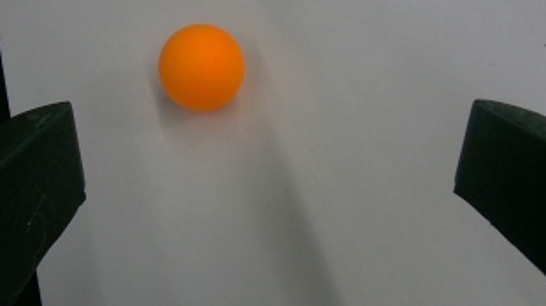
Q1. How far do you reckon the orange ball at pixel [201, 67] is from the white table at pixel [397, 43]?
A. 53 millimeters B. 115 millimeters
A1. B.

Q2. For the orange ball, is its width over 20 millimeters?
A. Yes B. No
A2. A.

